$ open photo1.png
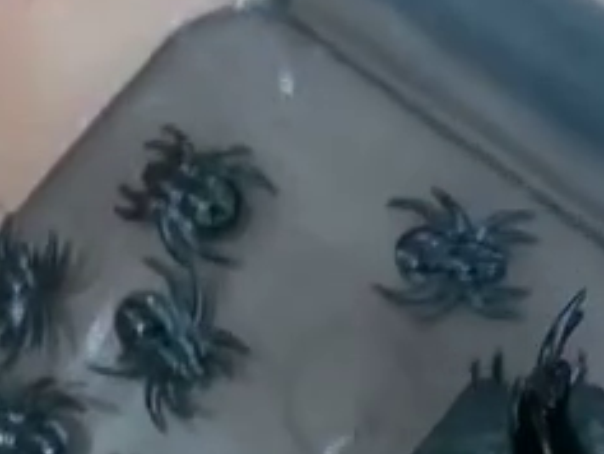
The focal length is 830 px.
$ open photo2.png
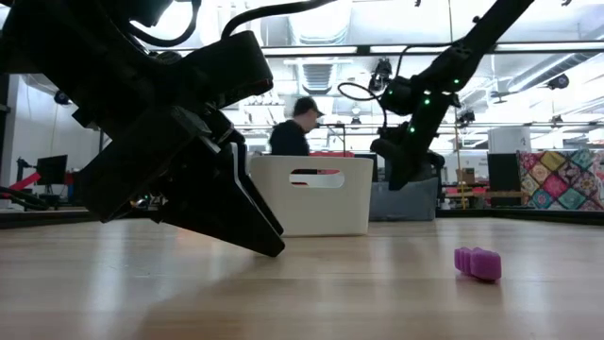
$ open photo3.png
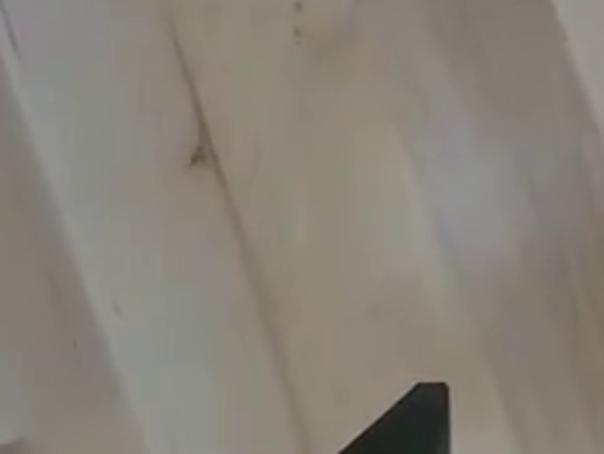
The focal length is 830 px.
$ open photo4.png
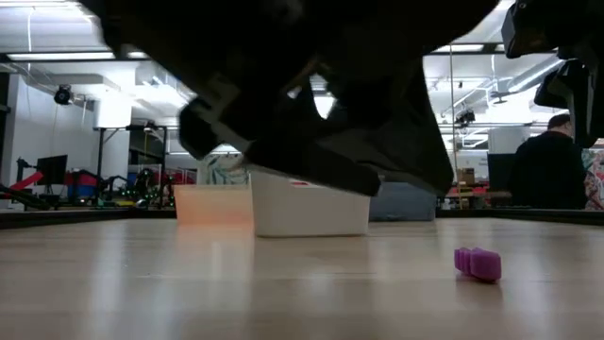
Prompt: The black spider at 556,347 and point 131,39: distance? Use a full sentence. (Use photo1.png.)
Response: The vector from the black spider at 556,347 to point 131,39 has a length of 4.7 inches.

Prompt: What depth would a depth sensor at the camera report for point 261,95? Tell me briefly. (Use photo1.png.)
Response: The photo places point 261,95 at a depth of 7.6 inches.

